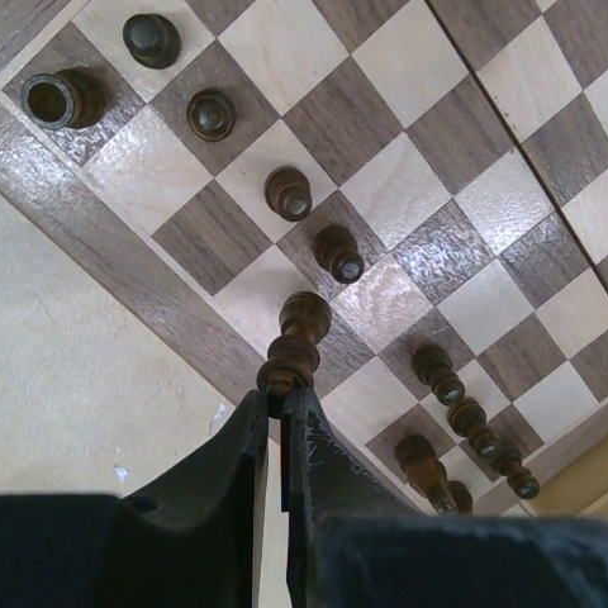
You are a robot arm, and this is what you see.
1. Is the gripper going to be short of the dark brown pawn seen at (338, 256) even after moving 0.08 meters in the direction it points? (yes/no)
No
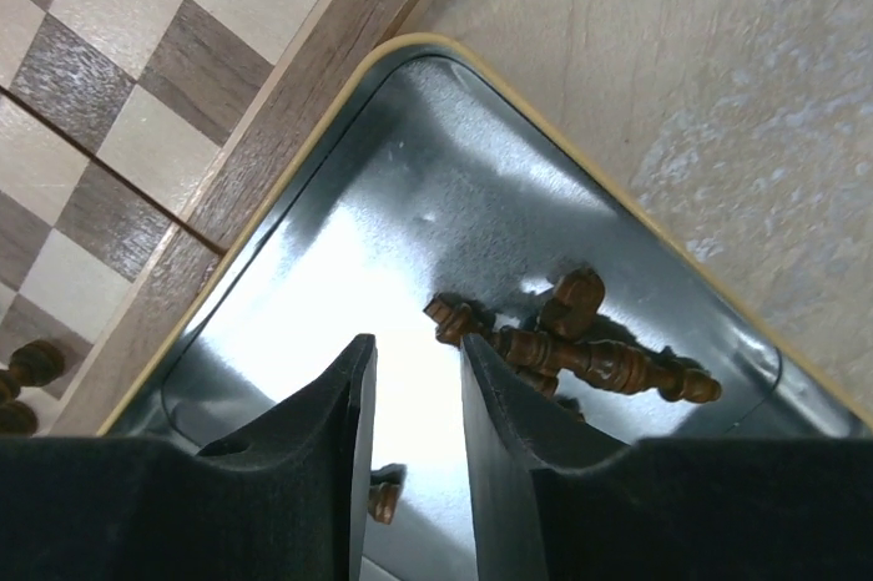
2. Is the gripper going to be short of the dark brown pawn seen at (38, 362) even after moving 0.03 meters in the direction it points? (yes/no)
No
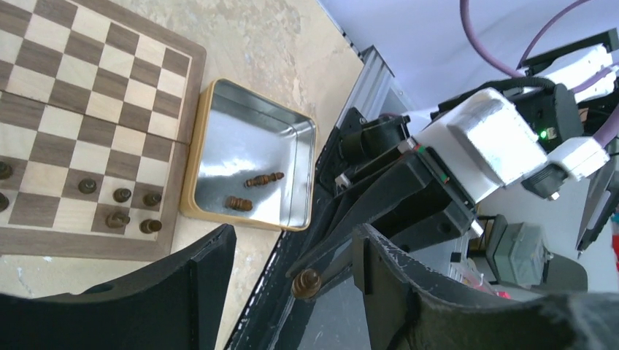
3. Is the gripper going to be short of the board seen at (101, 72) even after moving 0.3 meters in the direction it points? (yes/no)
No
